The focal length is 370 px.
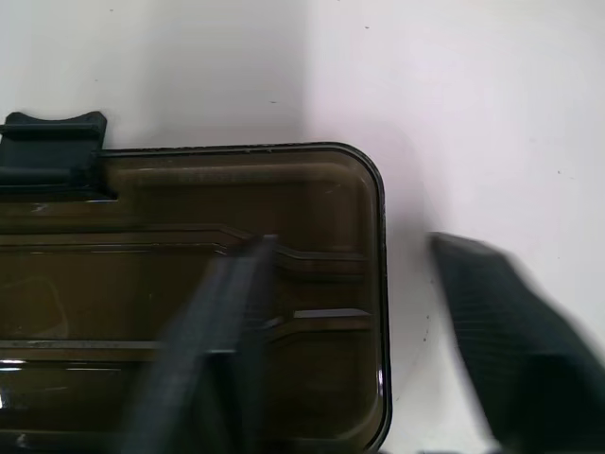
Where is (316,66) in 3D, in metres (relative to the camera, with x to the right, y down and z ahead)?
(0.006, -0.052, 0.120)

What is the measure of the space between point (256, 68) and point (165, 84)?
30mm

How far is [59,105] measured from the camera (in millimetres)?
121

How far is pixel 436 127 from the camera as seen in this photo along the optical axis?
0.113m

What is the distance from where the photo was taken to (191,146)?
0.113 meters

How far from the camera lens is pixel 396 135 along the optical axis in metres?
0.112

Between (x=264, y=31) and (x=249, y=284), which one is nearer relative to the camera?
(x=249, y=284)

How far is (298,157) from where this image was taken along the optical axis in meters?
0.115

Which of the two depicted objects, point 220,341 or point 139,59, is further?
point 139,59

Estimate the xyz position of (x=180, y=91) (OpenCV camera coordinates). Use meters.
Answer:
(-0.038, -0.044, 0.121)

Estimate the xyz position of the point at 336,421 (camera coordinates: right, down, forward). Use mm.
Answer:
(9, 46, 87)

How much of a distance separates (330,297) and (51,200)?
8.7 centimetres

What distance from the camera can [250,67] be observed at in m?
0.122

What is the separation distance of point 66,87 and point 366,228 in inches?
4.31

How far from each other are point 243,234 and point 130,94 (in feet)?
0.201

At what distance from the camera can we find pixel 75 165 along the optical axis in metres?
0.105

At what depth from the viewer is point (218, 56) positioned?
0.124m

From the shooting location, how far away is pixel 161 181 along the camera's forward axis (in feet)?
0.374

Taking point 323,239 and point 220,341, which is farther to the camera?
point 323,239

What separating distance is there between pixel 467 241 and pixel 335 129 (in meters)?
0.051

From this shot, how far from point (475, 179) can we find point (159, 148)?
0.095 metres
